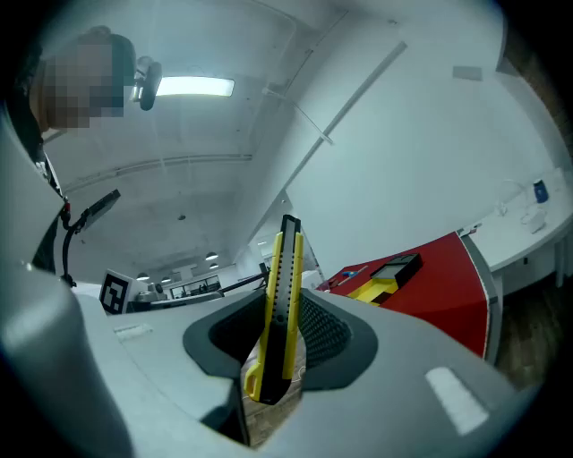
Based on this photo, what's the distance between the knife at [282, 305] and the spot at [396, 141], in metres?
1.37 m
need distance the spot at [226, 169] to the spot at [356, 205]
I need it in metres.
2.93 m
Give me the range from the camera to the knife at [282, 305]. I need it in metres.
0.10 m
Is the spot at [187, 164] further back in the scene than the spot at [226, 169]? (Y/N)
N
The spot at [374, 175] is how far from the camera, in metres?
1.04 m
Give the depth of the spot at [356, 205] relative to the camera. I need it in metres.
1.25 m
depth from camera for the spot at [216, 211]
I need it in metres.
4.27 m
